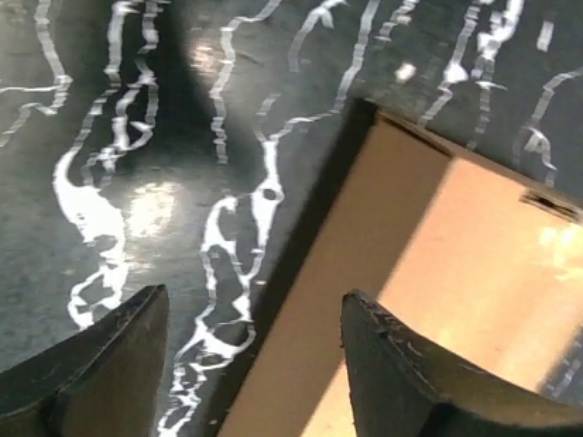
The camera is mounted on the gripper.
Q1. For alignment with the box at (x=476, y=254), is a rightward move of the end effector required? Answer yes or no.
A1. yes

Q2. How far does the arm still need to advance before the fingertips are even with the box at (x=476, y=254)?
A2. Around 26 mm to go.

